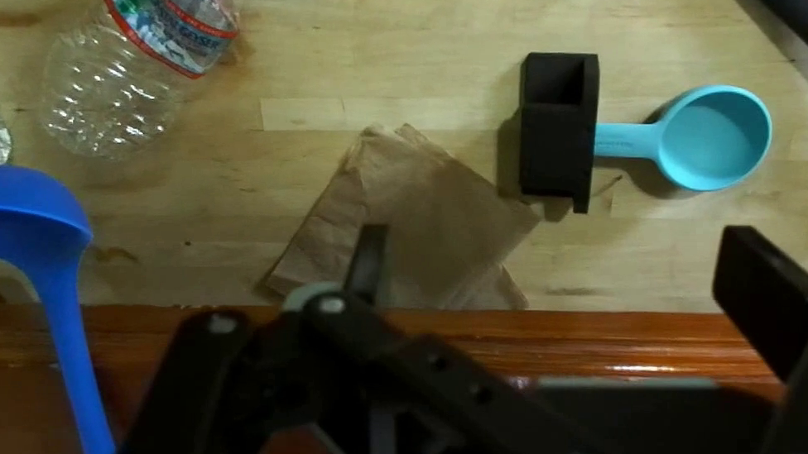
Question: How wide should I open the fingers to get around the small black block at (x=559, y=132)?
Answer: Best guess: 1.8 inches.

Question: So how far away from us is the small black block at (x=559, y=132) in this picture?
Answer: It's about 14.7 inches away.

Question: In the real world, how long is the small black block at (x=559, y=132)?
Answer: Around 3.6 inches long.

